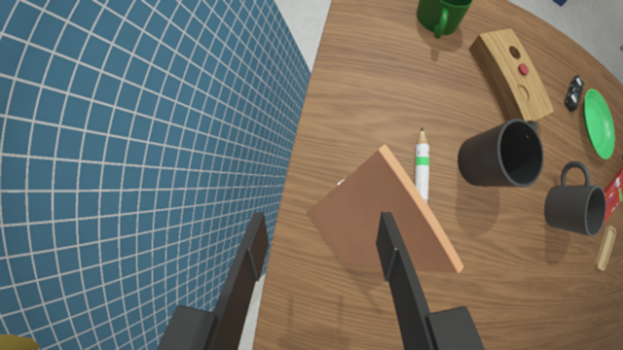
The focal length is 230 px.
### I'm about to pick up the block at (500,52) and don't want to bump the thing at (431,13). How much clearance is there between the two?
3.4 cm.

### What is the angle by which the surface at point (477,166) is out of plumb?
0 degrees.

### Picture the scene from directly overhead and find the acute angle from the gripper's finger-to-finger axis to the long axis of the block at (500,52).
70 degrees.

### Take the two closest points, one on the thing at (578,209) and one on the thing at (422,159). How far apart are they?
22.5 cm.

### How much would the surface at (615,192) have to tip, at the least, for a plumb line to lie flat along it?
81 degrees.

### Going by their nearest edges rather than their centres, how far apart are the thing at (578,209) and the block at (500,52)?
7.8 cm.

